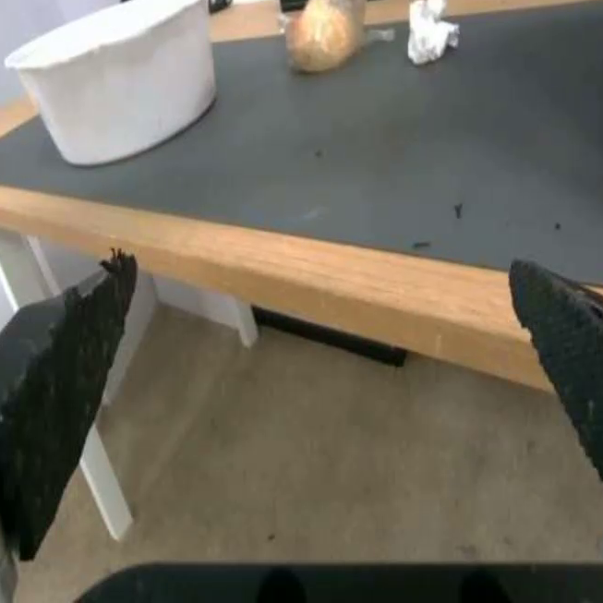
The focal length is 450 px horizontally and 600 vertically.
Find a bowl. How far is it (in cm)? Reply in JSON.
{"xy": [120, 78], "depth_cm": 42.5}
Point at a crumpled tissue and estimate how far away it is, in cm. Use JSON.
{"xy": [429, 31], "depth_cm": 45.7}
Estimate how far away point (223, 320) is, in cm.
155.5
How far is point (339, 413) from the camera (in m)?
1.217
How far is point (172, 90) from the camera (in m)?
0.469
